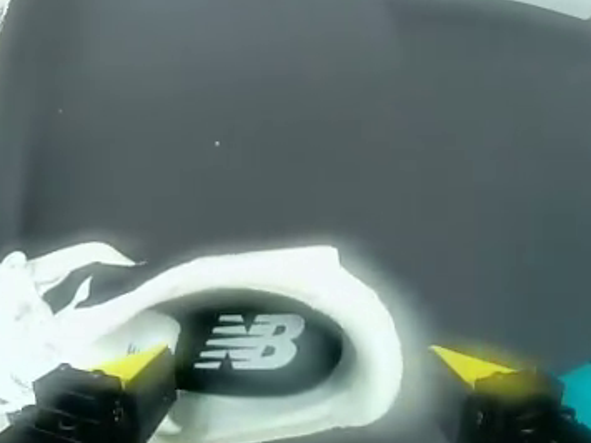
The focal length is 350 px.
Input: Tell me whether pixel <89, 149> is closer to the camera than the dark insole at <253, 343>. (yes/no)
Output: no
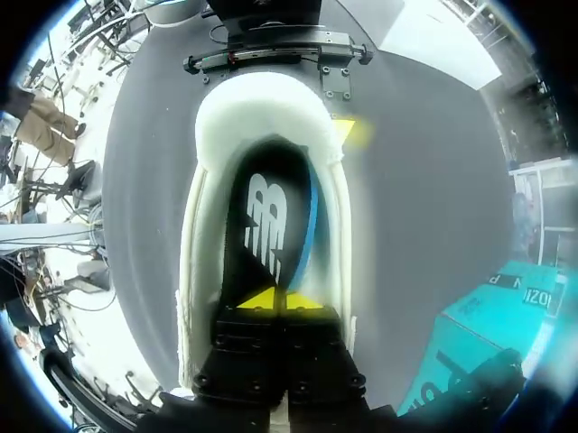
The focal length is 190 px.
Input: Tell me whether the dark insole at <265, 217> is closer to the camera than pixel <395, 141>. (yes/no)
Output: yes
